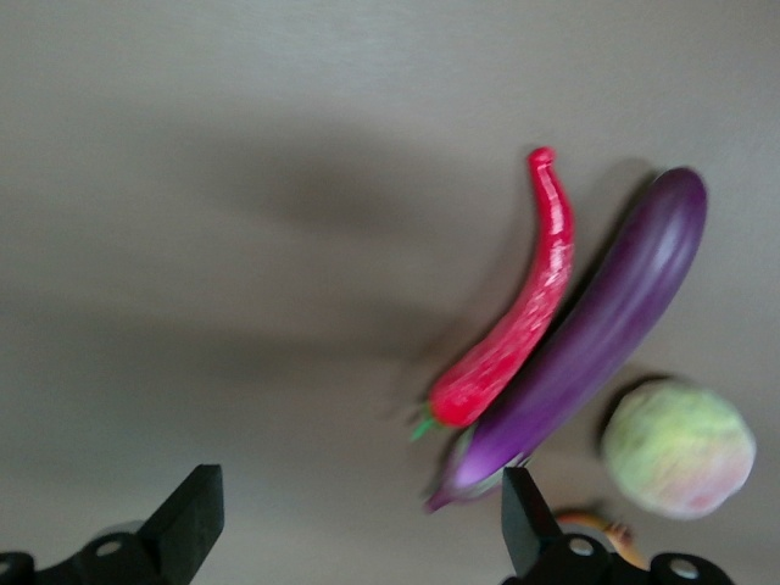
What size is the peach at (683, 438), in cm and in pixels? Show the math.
Real size ≈ 8.3 cm
Opposite edges: (647, 511), (708, 390)
Apparent size = √((708 - 647)² + (511 - 390)²) = 136 px
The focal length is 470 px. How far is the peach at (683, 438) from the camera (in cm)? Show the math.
Distance from the camera = focal length · real size / apparent size = 470 · 8.3 / 136 = 28.7 cm
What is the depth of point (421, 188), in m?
0.243
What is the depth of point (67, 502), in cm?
30.0
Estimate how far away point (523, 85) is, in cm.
22.8
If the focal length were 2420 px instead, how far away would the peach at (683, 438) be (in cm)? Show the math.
Distance from the camera = focal length · real size / apparent size = 2420 · 8.3 / 136 = 147.7 cm
